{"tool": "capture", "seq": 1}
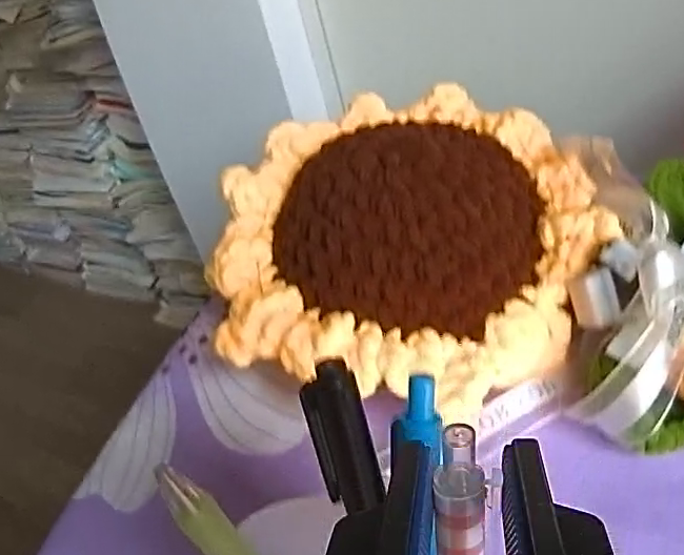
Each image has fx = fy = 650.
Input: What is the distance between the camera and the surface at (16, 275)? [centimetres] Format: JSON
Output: {"result_cm": 147.5}
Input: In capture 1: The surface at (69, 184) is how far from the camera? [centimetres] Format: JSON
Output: {"result_cm": 111.0}
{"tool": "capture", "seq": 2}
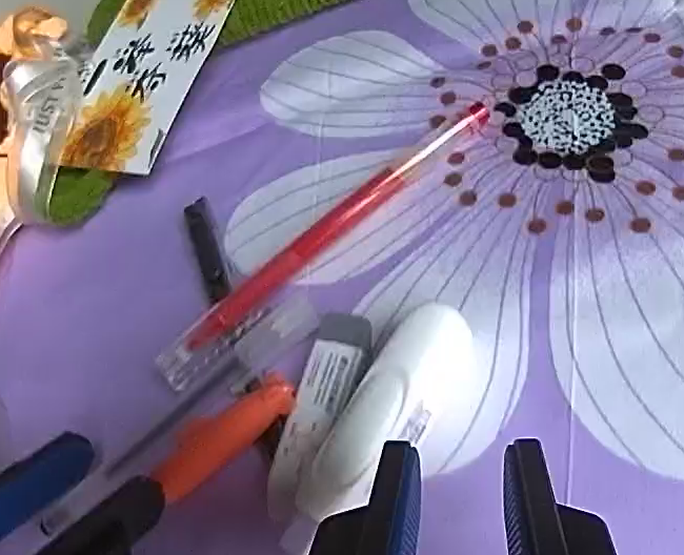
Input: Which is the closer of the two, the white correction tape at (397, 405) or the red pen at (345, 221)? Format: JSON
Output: {"result": "white correction tape"}
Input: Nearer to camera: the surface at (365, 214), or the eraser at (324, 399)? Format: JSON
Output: {"result": "eraser at (324, 399)"}
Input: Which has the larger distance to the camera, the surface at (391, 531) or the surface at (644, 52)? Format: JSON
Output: {"result": "surface at (644, 52)"}
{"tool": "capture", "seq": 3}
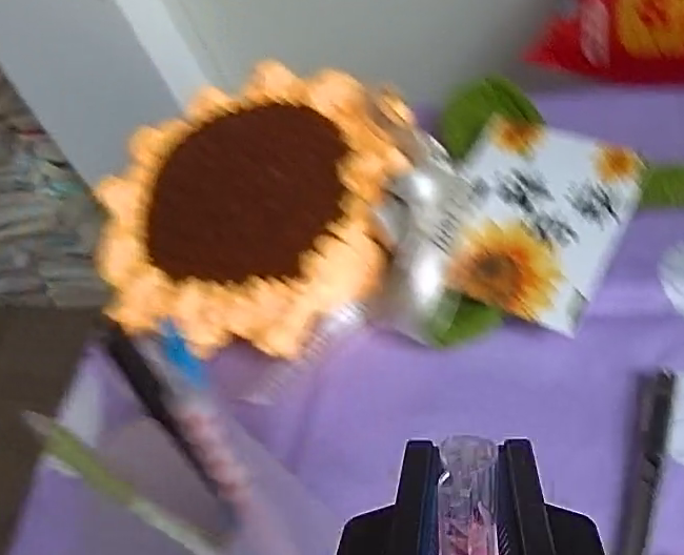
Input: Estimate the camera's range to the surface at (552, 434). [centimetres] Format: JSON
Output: {"result_cm": 26.5}
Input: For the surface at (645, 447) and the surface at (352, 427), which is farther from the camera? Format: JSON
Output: {"result": "surface at (352, 427)"}
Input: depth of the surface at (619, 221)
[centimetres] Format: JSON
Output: {"result_cm": 28.9}
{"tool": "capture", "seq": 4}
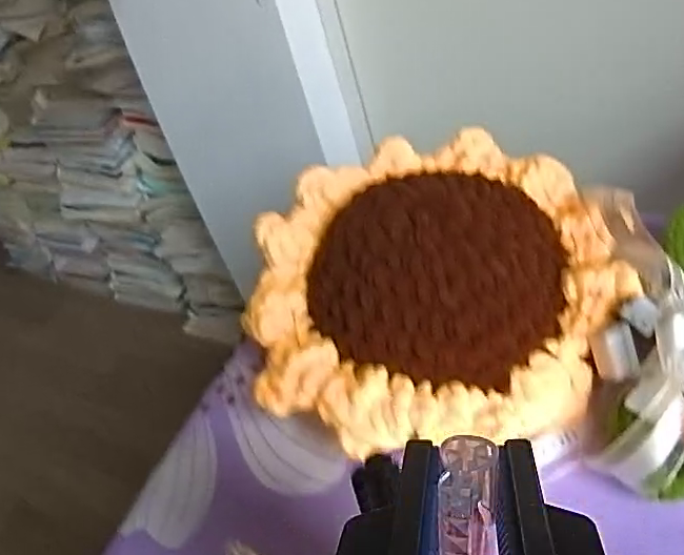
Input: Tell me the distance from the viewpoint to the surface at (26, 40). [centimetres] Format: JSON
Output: {"result_cm": 93.3}
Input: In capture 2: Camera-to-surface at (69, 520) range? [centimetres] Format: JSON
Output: {"result_cm": 22.6}
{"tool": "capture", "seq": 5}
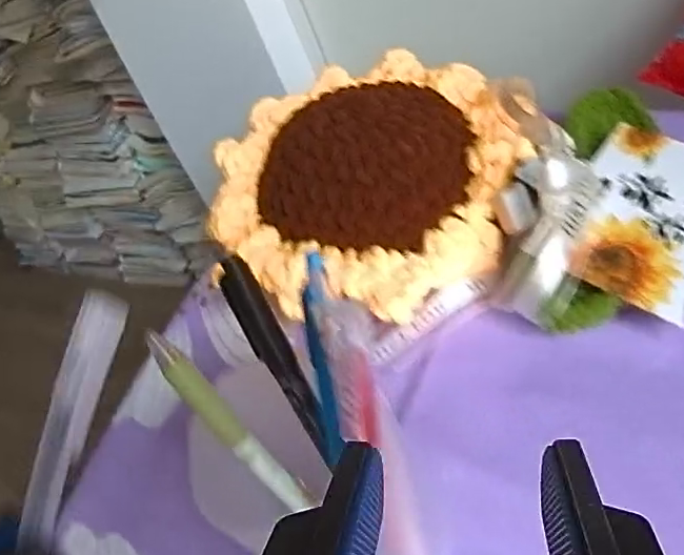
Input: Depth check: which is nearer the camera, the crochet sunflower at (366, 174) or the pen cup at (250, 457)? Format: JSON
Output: {"result": "pen cup"}
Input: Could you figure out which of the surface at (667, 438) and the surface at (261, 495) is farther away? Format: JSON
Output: {"result": "surface at (261, 495)"}
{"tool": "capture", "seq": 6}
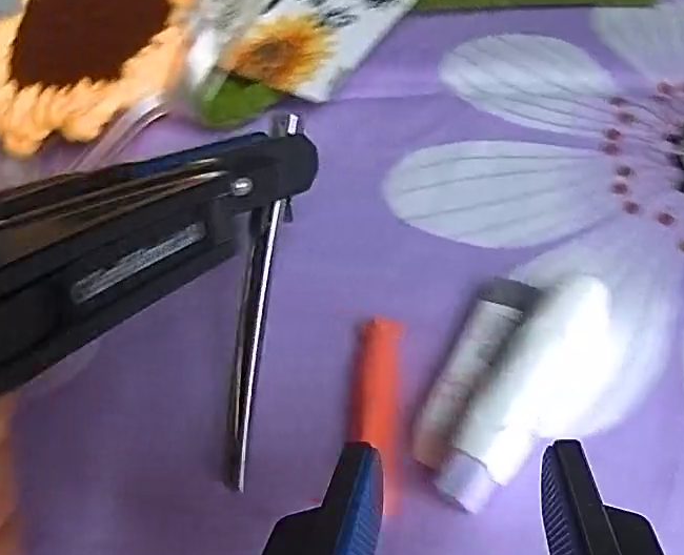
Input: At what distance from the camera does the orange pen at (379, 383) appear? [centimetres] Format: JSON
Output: {"result_cm": 20.5}
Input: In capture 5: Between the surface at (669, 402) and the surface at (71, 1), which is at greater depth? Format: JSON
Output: {"result": "surface at (71, 1)"}
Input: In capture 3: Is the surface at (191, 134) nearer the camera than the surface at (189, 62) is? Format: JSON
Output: {"result": true}
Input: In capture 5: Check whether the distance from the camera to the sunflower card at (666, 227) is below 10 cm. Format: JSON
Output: {"result": false}
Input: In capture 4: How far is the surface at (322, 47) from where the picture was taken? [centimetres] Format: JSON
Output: {"result_cm": 63.4}
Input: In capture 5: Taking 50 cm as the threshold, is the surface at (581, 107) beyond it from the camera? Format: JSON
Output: {"result": false}
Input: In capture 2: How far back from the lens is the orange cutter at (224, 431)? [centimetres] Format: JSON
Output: {"result_cm": 19.2}
